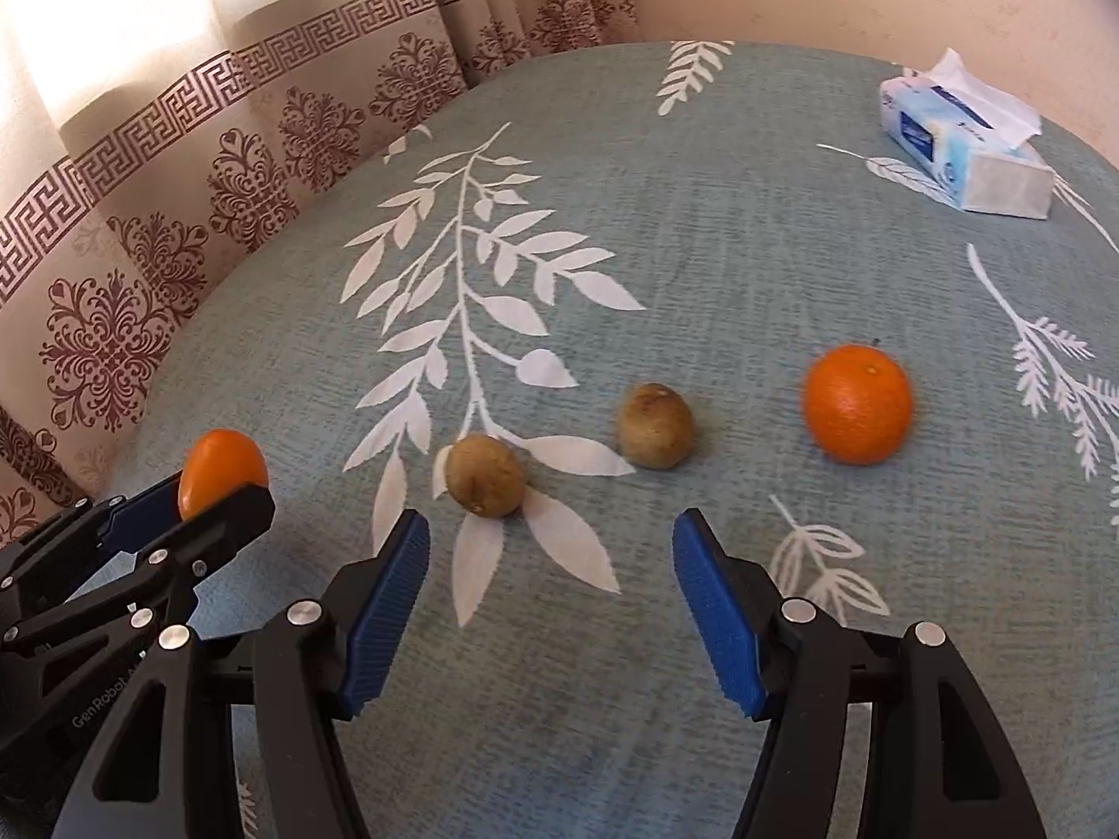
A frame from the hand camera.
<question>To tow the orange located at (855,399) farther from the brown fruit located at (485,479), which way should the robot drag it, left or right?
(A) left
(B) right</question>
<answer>(B)</answer>
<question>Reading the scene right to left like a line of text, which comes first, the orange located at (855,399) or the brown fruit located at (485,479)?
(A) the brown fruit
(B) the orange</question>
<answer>(B)</answer>
